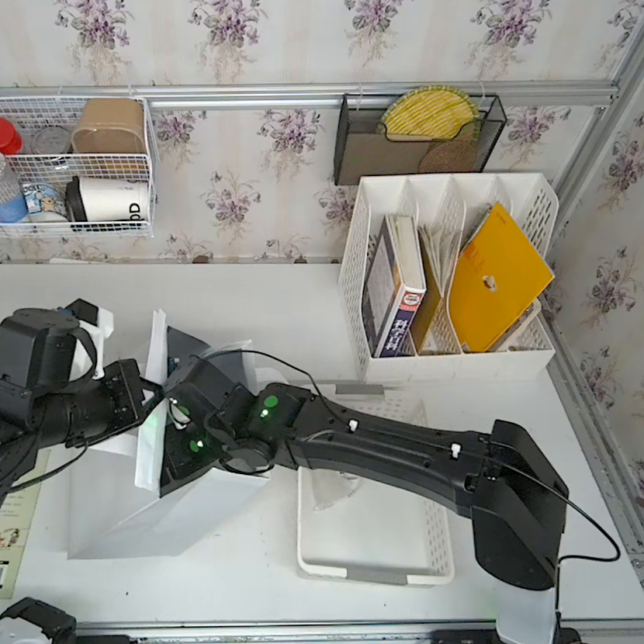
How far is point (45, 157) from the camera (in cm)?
93.0
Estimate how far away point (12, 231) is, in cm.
97.5
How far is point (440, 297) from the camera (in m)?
0.859
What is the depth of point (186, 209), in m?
1.172
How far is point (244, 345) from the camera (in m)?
0.852
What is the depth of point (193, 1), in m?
0.877
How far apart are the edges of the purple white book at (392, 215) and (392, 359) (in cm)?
24.2
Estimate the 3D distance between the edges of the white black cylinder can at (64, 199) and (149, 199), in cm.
13.7
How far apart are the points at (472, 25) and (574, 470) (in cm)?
75.3
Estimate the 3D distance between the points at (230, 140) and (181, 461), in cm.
62.4
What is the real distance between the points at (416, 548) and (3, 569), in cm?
60.8
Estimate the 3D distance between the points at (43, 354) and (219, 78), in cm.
68.0
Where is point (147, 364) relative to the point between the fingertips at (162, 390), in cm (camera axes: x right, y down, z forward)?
-1.9, -3.1, 0.3
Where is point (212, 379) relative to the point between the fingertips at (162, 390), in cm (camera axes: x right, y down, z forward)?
6.1, -1.9, -4.3
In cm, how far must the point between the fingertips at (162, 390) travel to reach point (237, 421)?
10.2
